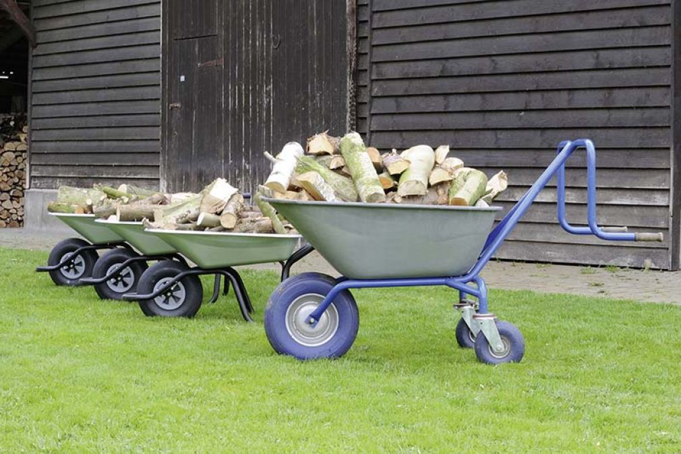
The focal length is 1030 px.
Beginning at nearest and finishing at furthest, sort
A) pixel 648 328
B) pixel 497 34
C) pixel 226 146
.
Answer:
pixel 648 328 < pixel 497 34 < pixel 226 146

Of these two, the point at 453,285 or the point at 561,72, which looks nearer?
the point at 453,285

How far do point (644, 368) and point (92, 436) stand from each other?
7.45 feet

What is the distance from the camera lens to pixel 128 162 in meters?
12.3

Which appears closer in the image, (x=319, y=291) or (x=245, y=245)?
(x=319, y=291)

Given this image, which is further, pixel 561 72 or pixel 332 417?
pixel 561 72

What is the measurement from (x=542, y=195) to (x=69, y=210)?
3957mm

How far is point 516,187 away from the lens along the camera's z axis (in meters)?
8.88

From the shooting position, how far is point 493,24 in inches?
350

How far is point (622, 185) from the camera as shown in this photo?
27.1 ft

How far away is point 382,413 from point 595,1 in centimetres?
576

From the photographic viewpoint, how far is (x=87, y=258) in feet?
23.6

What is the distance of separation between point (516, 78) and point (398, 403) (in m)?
5.66

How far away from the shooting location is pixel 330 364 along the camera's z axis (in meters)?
4.27

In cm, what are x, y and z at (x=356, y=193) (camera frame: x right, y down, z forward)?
(7, -15, 467)

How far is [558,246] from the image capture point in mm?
8680

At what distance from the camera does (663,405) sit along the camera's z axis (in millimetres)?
3631

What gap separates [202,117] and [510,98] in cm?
388

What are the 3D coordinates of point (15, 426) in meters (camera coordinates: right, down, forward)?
(-1.03, 0.63, 3.28)

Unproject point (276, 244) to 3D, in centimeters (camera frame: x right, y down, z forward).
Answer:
(-34, 9, 550)

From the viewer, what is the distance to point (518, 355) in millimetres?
4344

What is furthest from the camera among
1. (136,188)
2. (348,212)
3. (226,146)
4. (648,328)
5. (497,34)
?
(226,146)

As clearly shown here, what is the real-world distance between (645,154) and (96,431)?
595 cm
